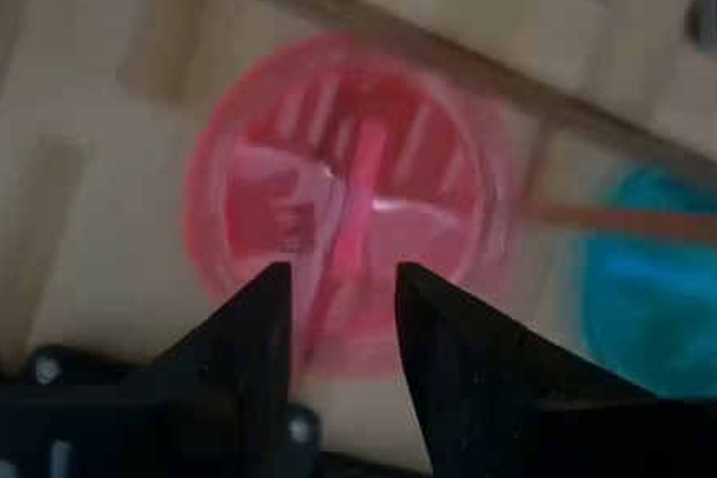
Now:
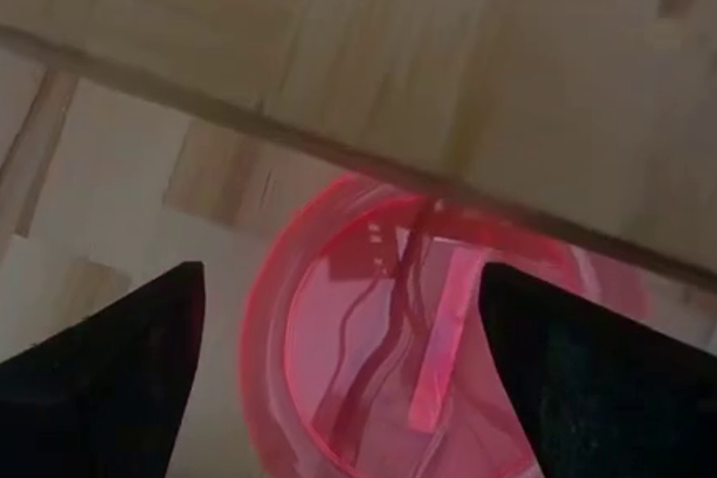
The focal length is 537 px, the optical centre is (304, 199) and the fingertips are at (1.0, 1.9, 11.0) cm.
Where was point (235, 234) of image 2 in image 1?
[175, 116]
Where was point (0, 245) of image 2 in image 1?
out of view
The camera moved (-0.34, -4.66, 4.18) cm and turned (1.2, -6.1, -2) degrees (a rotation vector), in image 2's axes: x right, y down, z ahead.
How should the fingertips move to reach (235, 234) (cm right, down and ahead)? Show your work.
Match in image 1: (175, 116)
Lens distortion: small
With the camera's turn undone = (175, 116) rotated by (-1.2, 6.1, 2) degrees = (237, 126)
Disparity in y = 126 − 234 = -108 px
Pixels from centre = 126 − 199 = -73 px
Depth = (focal length × move down − pixels from centre × move ahead) ÷ disparity = (537 × (-4.66) − (-73) × 4.18) ÷ (-108) = (-2502.42 − (-305.14)) ÷ (-108) = -2197.28 ÷ (-108) = 20.3 cm
Right of the camera = (x − centre x) × depth ÷ focal length = (235 − 304) × 20.3 ÷ 537 = -2.6 cm
Down from the camera = (y − centre y) × depth ÷ focal length = (234 − 199) × 20.3 ÷ 537 = 1.3 cm
Offset = (right, down, depth) − fingertips = (-2.6, 1.3, 20.3) − (1.0, 1.9, 11.0) = (-3.6, -0.6, 9.3) cm
If I closed now, would that point be between the fingertips? no
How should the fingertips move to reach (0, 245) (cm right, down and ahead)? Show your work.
Match in image 1: out of view, so can't triangulate
Depth by eye ≈ 19.3 cm
Right of the camera = (x − centre x) × depth ÷ focal length = (0 − 304) × 19.3 ÷ 537 = -10.9 cm
Down from the camera = (y − centre y) × depth ÷ focal length = (245 − 199) × 19.3 ÷ 537 = 1.7 cm
Offset = (right, down, depth) − fingertips = (-10.9, 1.7, 19.3) − (1.0, 1.9, 11.0) = (-11.9, -0.2, 8.3) cm
If I closed now, would that point be between the fingertips? no
